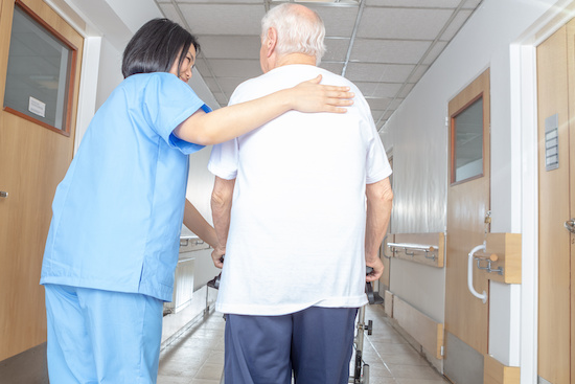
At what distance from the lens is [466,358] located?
402 cm

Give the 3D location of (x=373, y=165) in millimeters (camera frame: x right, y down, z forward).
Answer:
(233, -72, 1545)

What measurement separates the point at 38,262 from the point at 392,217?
5706mm

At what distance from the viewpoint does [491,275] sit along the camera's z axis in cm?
351

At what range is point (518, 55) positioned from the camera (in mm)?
3372

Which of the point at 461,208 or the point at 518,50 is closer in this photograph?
the point at 518,50

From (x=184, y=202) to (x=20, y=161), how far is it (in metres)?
1.65

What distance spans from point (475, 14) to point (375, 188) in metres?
3.03

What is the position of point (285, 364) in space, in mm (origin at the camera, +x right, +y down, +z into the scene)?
(-6, 412, 1370)

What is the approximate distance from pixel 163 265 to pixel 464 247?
3.28 metres

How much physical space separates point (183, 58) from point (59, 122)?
1948 mm

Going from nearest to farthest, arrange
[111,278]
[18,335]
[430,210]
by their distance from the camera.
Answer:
[111,278]
[18,335]
[430,210]

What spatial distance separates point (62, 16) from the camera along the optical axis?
3161 millimetres

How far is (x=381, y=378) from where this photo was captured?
13.9 feet

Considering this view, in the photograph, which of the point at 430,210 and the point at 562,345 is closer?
the point at 562,345

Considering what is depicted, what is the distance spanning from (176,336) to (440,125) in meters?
3.07

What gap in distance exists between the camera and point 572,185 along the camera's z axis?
281cm

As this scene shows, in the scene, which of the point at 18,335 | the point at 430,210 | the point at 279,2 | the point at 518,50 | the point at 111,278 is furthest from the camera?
the point at 430,210

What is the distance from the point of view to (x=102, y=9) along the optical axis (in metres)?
3.25

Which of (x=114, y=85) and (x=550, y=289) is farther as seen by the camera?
(x=114, y=85)

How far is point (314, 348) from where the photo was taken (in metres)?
1.37

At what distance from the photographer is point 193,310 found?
6014 mm

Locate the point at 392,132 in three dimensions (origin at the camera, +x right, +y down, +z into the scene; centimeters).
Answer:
(142, -82, 773)
